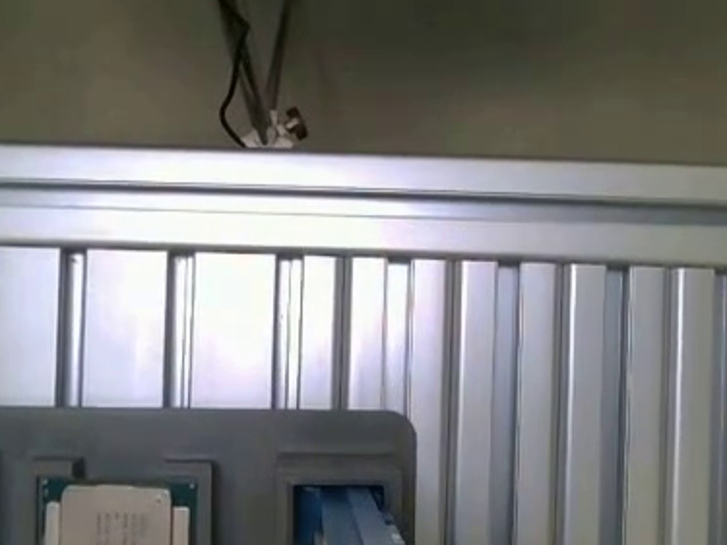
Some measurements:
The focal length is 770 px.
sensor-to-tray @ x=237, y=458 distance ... 26 cm
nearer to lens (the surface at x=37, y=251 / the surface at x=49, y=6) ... the surface at x=37, y=251
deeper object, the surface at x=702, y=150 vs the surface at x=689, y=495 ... the surface at x=702, y=150
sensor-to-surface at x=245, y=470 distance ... 26 cm
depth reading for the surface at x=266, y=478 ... 26 cm
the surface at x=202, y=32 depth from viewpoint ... 118 cm
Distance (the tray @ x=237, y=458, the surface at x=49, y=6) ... 111 cm
